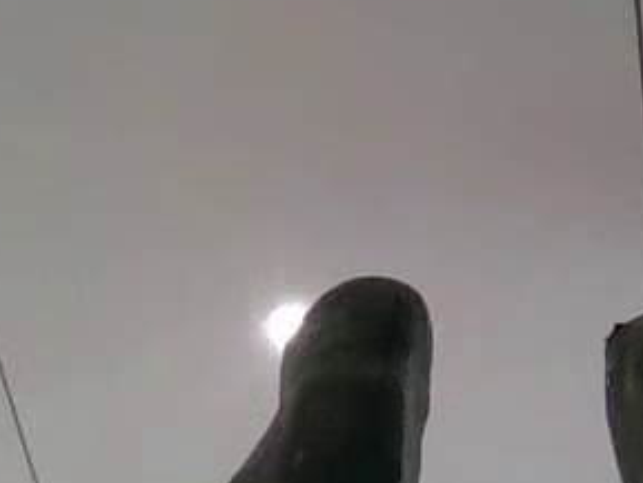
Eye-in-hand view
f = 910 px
**Question:** How far off is pixel 532,72 from whoever took this picture, in cm?
**Answer:** around 58.8 cm

**Question:** How far off is pixel 261,94 from whoever took this picture, in cm?
**Answer:** around 65.9 cm

**Question:** How far off is pixel 617,375 from whoever took this picture, in cm?
**Answer:** around 9.1 cm

**Question:** How far off is pixel 354,125 from whoever took this picture, in cm?
**Answer:** around 64.4 cm

